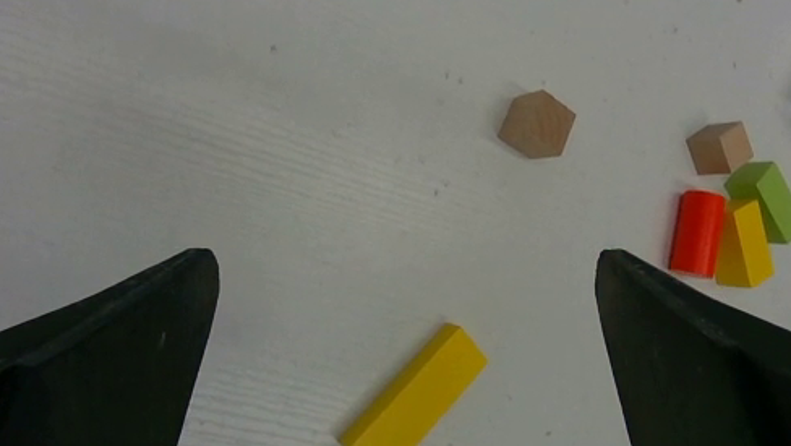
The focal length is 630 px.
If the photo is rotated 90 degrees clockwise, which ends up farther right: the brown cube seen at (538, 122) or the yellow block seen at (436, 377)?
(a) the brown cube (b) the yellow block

a

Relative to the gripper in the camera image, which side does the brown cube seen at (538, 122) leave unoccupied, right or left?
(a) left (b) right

a

